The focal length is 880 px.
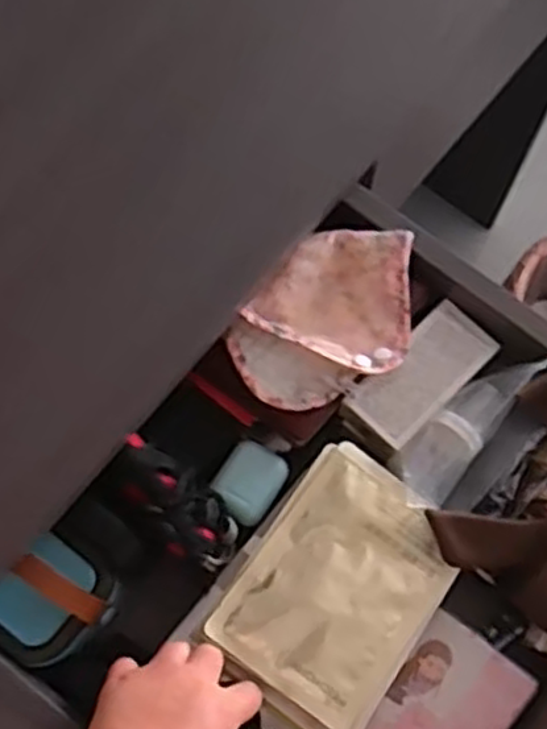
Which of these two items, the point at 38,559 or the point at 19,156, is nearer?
the point at 38,559

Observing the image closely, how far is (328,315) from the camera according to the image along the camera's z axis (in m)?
0.637

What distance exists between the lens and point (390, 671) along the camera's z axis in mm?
570

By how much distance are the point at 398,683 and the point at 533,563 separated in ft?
0.415

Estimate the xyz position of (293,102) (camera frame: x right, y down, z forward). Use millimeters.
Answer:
(14, -186, 657)

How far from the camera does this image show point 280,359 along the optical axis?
619mm

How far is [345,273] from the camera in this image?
0.644 m

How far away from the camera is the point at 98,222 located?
2.035 feet

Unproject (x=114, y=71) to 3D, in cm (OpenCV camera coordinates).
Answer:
(-11.2, -20.3, 64.8)

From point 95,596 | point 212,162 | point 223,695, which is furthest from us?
point 212,162

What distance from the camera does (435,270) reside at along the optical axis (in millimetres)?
648

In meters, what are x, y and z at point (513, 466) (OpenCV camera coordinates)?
(0.168, 0.071, 0.613)

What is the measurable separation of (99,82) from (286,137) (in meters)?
0.136

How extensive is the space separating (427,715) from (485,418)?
21.1 centimetres

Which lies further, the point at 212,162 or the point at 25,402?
the point at 212,162

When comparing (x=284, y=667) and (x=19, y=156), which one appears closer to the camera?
(x=284, y=667)

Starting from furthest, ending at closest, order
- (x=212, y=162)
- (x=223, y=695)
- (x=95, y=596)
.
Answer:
(x=212, y=162)
(x=95, y=596)
(x=223, y=695)

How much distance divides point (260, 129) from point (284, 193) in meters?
0.050

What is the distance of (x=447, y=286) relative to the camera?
0.651m

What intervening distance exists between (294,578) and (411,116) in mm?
350

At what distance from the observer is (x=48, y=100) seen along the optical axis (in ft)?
2.101

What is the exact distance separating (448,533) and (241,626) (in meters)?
0.150

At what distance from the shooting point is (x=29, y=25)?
2.163ft
